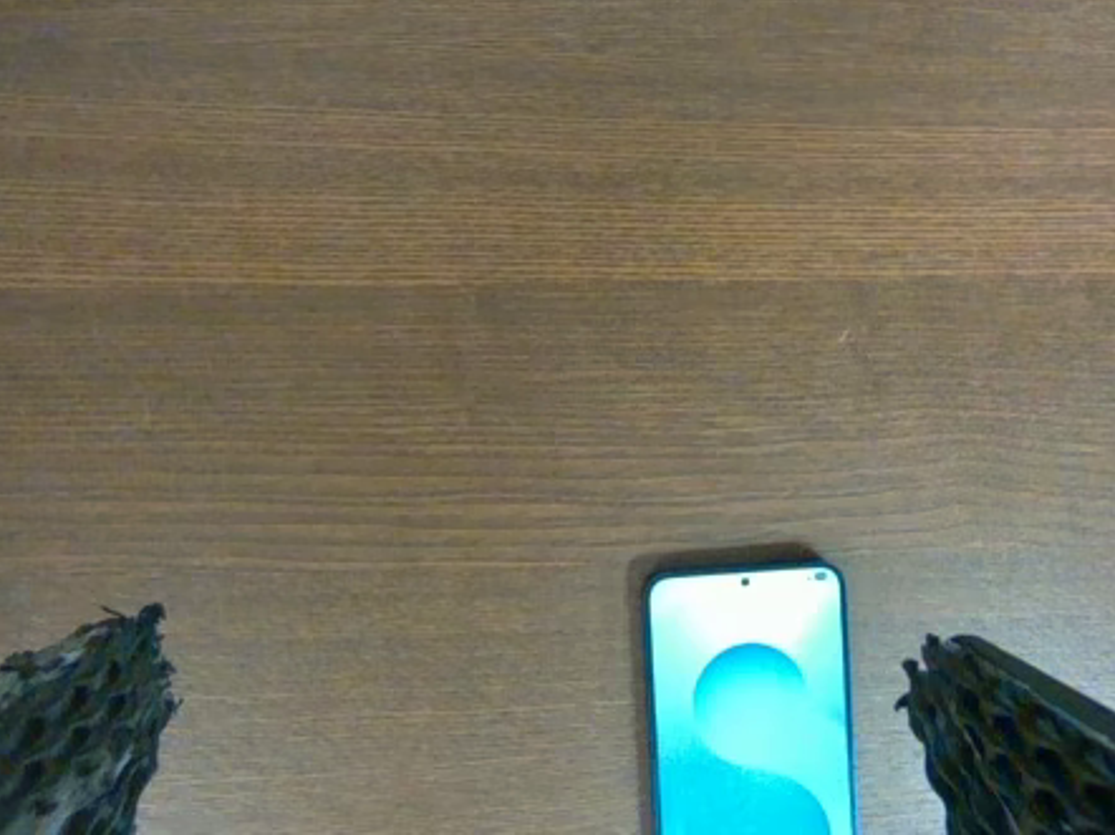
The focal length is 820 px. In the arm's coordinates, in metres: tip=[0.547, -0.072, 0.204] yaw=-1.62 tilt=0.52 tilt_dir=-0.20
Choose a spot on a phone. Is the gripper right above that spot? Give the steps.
Phone: pixel (742, 621)
Going straight down, the gripper lands at: (504, 504)
Gap right in the image: about 0.088 m
Gap up in the image: about -0.042 m
Image right, in the arm's axes = (cos(yaw), sin(yaw)) = (cos(-1.62), sin(-1.62)) = (-0.049, -0.999)
Image up, in the arm's axes = (-sin(yaw), cos(yaw)) = (0.999, -0.049)
Move = gap right * image right + gap up * image up = 0.088 * (-0.049, -0.999) + (-0.042) * (0.999, -0.049) = (-0.046, -0.086) m
Target = tip + move = (0.547, -0.072) + (-0.046, -0.086) = (0.501, -0.158) m
Length of the move = sqrt((-0.046)^2 + (-0.086)^2) = 0.098 m
Lined up (within 0.02 m)? 0.098 >= 0.02, so no
